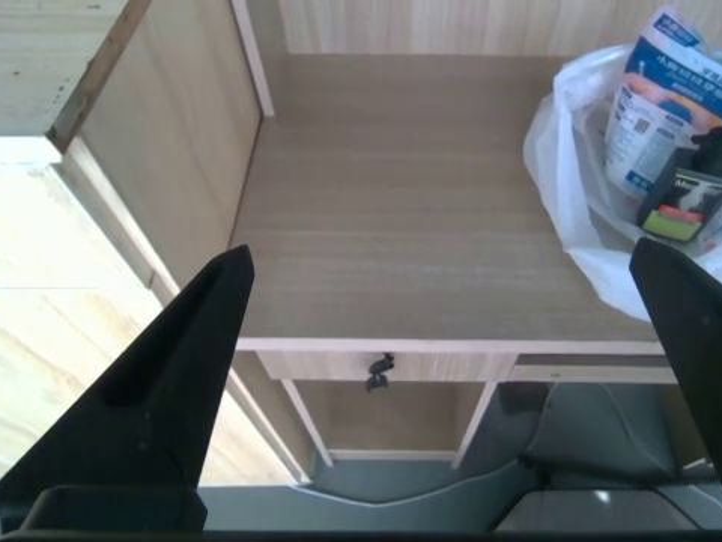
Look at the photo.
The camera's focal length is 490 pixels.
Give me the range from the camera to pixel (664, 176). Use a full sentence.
From the viewpoint of this photo, pixel (664, 176) is 47.6 centimeters away.
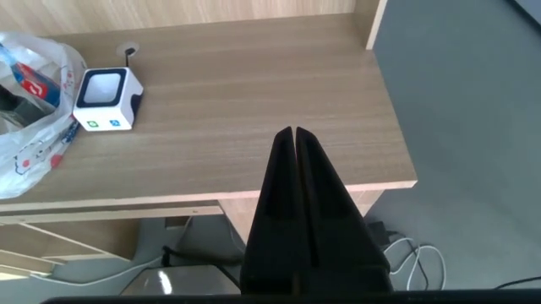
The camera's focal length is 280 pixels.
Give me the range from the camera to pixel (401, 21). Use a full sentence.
From the viewpoint of this photo, pixel (401, 21) is 185.9 centimeters away.
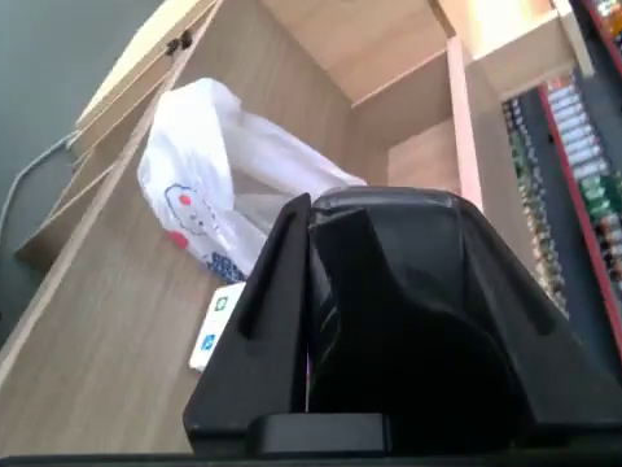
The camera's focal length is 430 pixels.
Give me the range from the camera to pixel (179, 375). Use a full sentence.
From the viewpoint of this photo, pixel (179, 375) is 43.4 centimeters away.
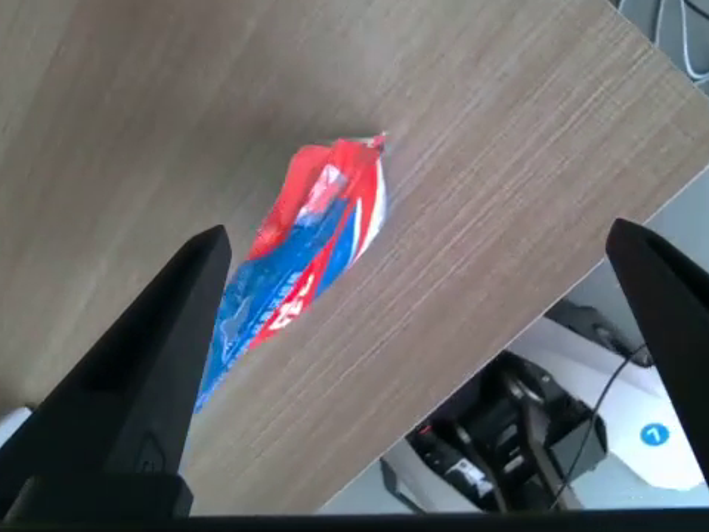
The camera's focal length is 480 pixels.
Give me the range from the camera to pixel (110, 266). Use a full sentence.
From the viewpoint of this photo, pixel (110, 266) is 37.4 centimeters away.
